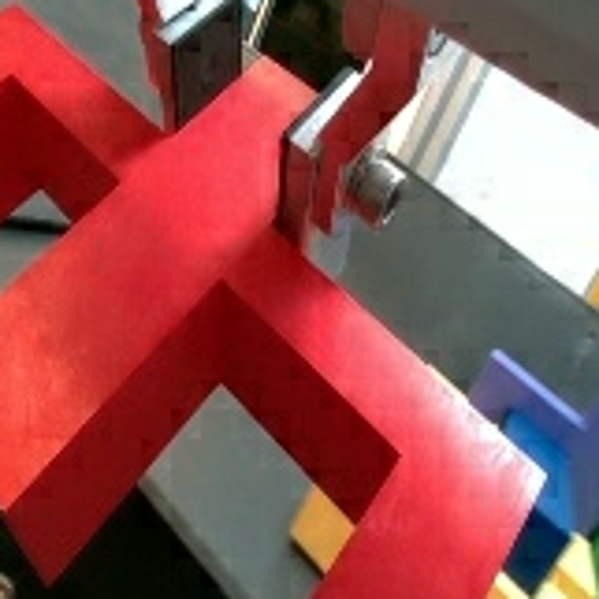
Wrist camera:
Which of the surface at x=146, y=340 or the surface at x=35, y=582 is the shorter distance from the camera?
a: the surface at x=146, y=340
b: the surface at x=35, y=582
a
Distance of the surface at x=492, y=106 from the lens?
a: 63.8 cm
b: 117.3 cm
a
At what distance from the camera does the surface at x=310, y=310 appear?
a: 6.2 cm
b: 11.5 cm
b
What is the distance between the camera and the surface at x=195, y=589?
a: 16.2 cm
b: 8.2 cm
a
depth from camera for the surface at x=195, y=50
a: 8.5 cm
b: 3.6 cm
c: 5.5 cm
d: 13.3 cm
d
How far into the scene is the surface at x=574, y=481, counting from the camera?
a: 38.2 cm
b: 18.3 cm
a
